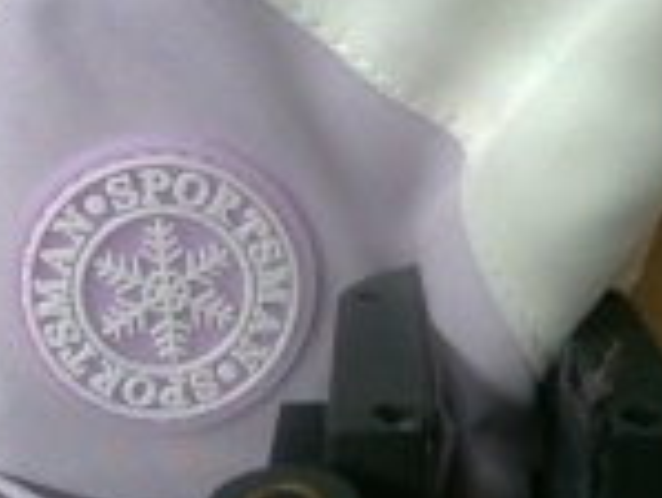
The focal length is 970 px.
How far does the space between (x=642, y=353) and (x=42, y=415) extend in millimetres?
60

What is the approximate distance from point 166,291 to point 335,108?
0.024 meters

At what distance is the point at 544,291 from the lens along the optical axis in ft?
0.297

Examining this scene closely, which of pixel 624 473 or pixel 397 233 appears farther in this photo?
pixel 397 233

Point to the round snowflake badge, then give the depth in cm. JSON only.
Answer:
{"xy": [175, 286], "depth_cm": 9.5}

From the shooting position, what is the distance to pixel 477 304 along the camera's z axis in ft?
0.302

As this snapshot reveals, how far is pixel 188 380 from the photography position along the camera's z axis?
9.7 centimetres

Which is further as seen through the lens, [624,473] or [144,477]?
[144,477]

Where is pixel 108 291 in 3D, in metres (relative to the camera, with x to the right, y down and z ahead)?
(-0.021, 0.004, 0.095)

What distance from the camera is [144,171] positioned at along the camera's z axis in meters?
0.092

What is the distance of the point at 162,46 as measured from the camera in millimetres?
90

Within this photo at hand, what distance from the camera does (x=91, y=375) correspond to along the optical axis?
0.098 metres

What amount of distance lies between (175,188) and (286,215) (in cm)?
1.1

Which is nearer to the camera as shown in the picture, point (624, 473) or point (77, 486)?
point (624, 473)

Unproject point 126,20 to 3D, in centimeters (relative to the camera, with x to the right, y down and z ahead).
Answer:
(-1.8, -2.1, 9.0)

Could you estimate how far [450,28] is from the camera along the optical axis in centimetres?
8.9

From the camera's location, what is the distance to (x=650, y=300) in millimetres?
188

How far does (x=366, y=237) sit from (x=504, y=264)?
14 millimetres
